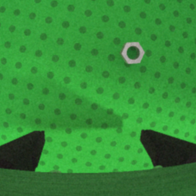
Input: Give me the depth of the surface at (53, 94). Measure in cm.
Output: 11.8 centimetres
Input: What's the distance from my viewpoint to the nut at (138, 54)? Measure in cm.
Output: 11.2 centimetres
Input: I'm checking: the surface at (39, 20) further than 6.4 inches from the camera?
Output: No
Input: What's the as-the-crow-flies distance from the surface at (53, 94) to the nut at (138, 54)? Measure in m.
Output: 0.061 metres
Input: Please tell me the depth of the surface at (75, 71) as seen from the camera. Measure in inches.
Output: 4.5 inches
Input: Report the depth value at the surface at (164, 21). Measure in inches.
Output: 4.4 inches
